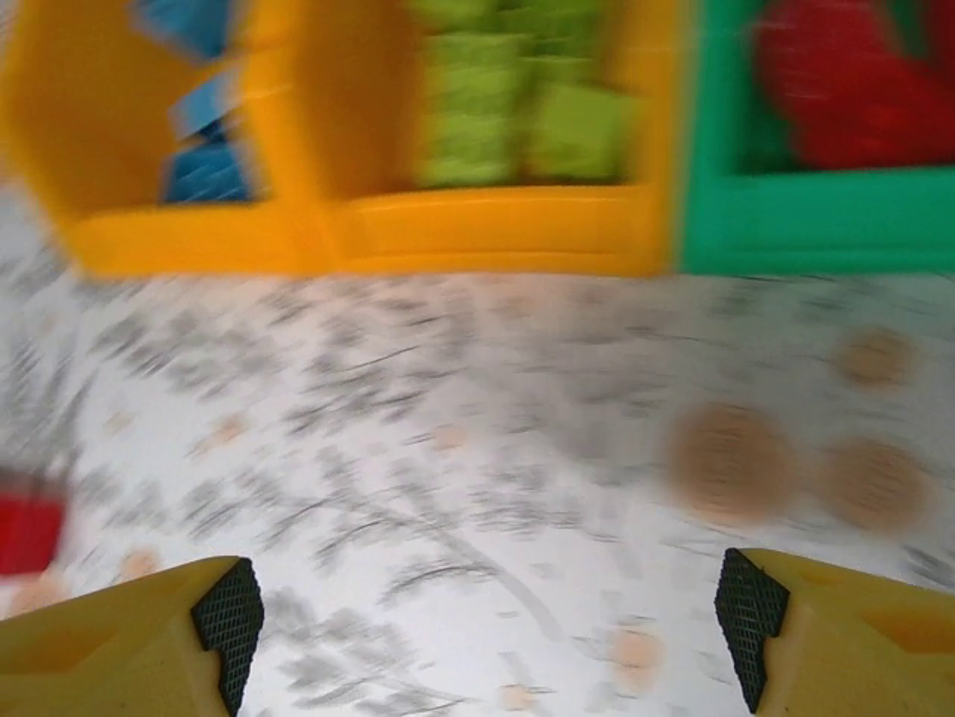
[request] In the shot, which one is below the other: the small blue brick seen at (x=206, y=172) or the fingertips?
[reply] The fingertips.
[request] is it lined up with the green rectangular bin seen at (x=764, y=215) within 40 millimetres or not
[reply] No.
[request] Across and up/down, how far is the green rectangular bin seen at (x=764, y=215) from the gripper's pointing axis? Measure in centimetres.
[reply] Right 7.6 centimetres and up 4.0 centimetres.
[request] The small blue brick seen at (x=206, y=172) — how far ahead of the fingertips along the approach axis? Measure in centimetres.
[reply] About 18.6 centimetres.
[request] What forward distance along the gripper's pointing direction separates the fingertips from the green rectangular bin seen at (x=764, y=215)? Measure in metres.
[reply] About 0.087 metres.
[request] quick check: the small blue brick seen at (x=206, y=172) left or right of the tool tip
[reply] Left.
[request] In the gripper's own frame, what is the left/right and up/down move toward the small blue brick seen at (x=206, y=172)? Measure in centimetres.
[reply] Left 11.6 centimetres and up 3.9 centimetres.
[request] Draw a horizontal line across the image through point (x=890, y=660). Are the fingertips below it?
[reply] No.
